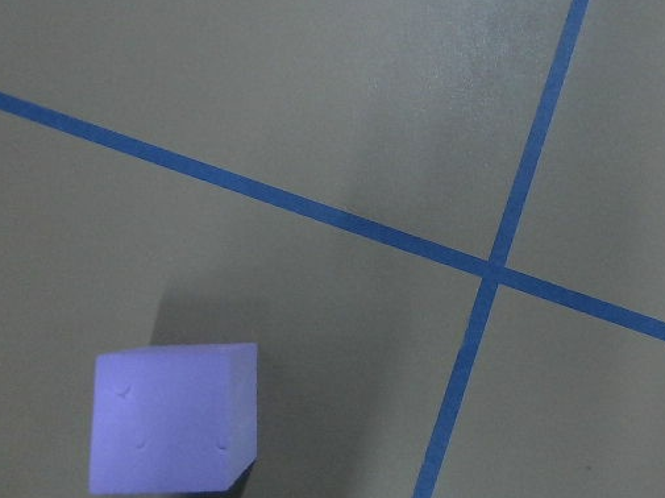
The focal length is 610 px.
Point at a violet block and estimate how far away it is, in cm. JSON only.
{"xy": [174, 405], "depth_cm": 27.3}
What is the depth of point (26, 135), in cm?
35.7
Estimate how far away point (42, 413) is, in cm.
32.9
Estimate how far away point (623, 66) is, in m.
0.378
